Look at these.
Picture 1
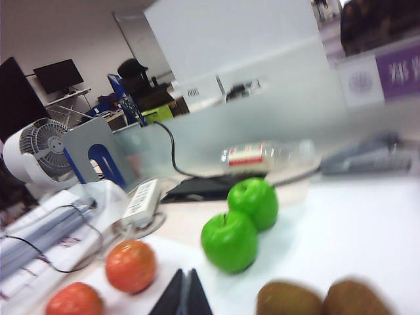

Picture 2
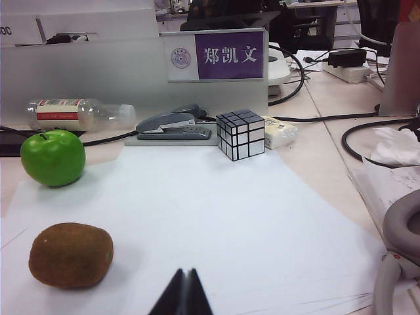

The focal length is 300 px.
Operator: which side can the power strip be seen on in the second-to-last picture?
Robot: left
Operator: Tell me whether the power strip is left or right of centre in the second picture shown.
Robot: right
